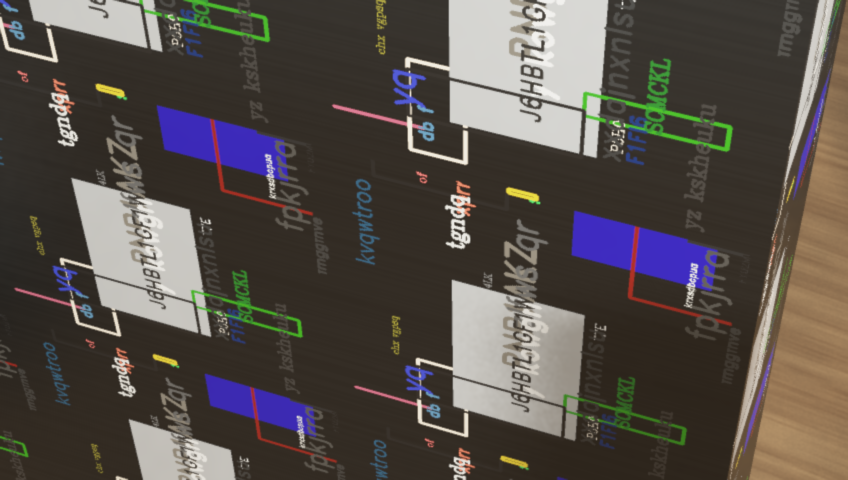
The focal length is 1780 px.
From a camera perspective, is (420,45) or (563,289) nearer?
(420,45)

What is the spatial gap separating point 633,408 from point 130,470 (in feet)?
0.437

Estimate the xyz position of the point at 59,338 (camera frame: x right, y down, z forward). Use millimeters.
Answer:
(-76, 20, 369)

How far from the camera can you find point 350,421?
0.352m

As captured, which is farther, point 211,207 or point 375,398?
point 375,398

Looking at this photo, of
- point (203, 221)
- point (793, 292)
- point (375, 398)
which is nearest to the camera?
point (203, 221)

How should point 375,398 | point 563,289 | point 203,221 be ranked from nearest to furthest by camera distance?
point 563,289
point 203,221
point 375,398

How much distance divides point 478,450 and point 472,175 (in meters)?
0.076

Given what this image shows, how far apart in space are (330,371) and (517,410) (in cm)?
3.8

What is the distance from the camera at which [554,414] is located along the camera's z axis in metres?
0.326

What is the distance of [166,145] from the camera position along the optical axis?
31.0cm

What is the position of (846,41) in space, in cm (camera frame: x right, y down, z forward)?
(14.7, -6.9, 62.0)

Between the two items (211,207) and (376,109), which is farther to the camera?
(211,207)

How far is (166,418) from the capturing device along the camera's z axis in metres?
0.376

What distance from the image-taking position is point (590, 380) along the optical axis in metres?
0.315

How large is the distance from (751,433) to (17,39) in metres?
0.167

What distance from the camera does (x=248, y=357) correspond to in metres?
0.349

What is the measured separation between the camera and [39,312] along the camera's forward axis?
0.364 m

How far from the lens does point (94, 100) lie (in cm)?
30.9

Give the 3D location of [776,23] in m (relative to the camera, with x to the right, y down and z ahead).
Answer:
(0.048, -0.030, 0.244)

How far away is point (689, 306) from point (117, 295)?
4.68 inches

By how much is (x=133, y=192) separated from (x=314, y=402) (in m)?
0.059

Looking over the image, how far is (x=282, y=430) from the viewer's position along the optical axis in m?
0.363
